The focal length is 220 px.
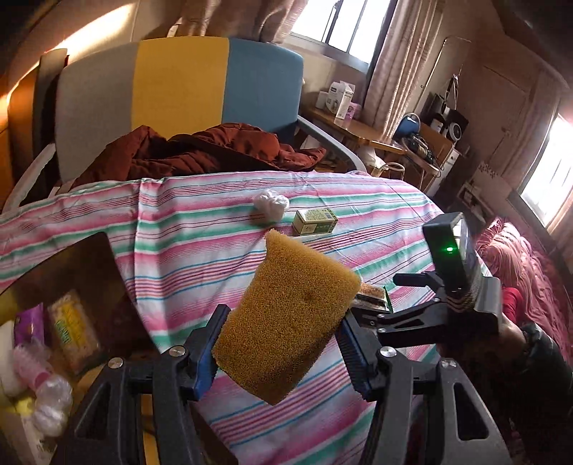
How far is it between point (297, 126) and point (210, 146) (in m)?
0.655

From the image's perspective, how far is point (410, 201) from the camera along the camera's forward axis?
1.990ft

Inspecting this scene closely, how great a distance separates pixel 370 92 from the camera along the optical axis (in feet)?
3.833

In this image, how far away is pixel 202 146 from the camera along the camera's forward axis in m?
0.473

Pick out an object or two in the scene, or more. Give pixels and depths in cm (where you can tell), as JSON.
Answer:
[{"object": "box", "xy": [72, 279]}, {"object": "sponge", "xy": [287, 315], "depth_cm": 9.8}, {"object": "striped bed", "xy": [358, 200], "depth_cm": 49.7}]

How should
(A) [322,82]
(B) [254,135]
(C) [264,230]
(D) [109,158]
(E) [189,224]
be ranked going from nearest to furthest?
(E) [189,224]
(C) [264,230]
(D) [109,158]
(B) [254,135]
(A) [322,82]

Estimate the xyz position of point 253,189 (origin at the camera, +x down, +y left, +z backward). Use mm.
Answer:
(-118, 55, -413)

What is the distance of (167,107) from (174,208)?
0.643 m

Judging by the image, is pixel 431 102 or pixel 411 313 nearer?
pixel 411 313

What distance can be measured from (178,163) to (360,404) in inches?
21.63

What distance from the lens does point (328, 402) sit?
18.6 cm

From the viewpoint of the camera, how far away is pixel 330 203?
0.452 m

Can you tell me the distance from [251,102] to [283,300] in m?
0.957

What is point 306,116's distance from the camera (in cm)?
119.2

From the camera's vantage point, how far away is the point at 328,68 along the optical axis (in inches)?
41.05

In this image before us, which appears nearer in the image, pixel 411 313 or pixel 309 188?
pixel 411 313

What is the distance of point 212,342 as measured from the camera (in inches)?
3.39

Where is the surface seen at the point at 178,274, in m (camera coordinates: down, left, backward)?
(0.031, 0.128, -0.251)
